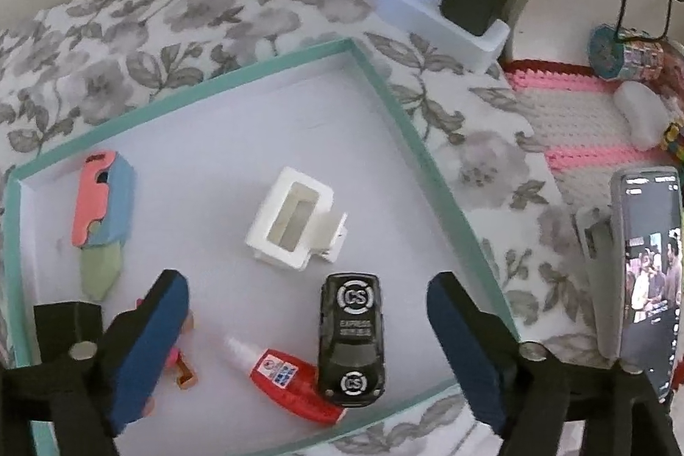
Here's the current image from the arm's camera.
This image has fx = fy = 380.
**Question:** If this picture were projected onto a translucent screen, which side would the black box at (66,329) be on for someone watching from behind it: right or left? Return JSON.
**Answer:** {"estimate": "right"}

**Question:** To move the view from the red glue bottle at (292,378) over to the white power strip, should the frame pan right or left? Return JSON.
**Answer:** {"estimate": "right"}

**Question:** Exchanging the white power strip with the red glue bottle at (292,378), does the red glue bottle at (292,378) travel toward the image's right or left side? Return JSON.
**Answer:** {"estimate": "right"}

